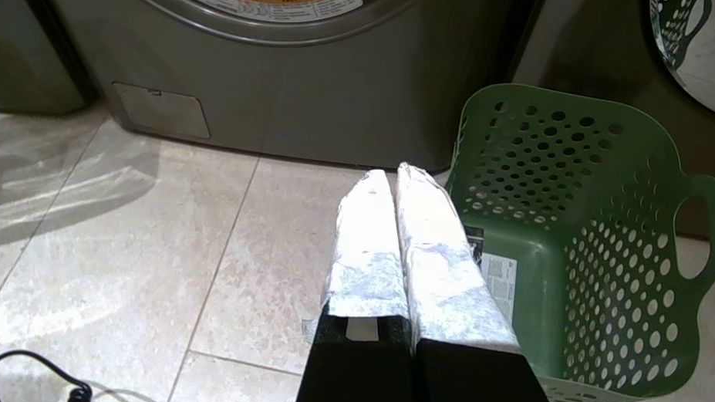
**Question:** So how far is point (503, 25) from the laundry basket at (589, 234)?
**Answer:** 0.363 meters

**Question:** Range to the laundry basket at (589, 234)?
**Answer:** 0.806 meters

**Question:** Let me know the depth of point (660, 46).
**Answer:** 0.607 meters

